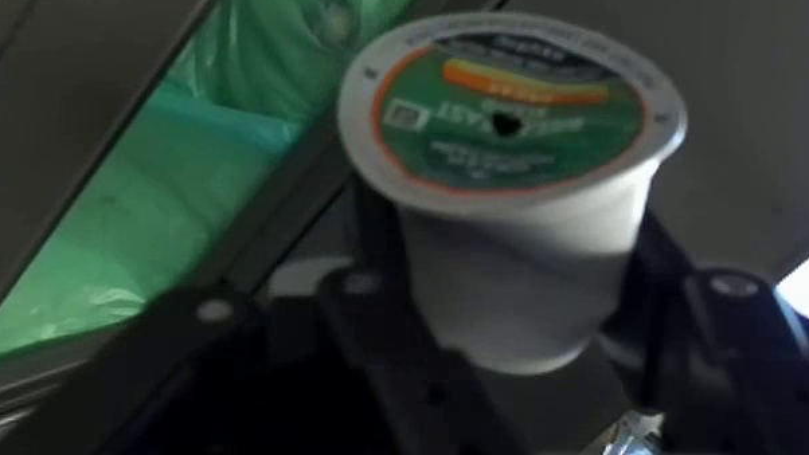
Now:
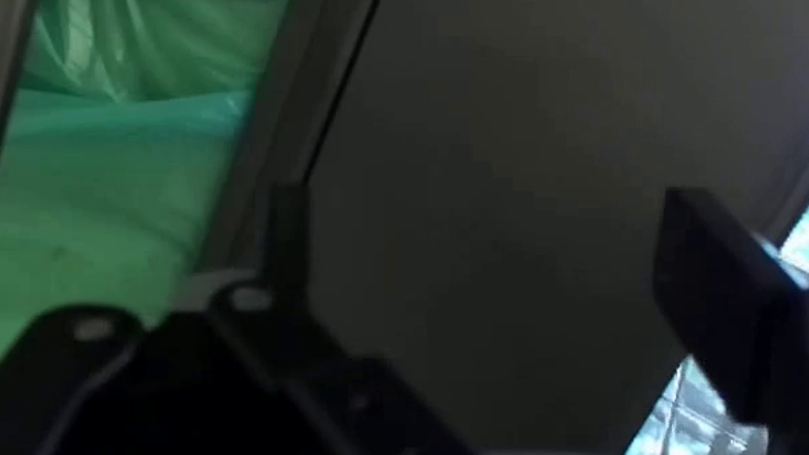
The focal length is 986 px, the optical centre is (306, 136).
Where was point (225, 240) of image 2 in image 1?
[247, 232]
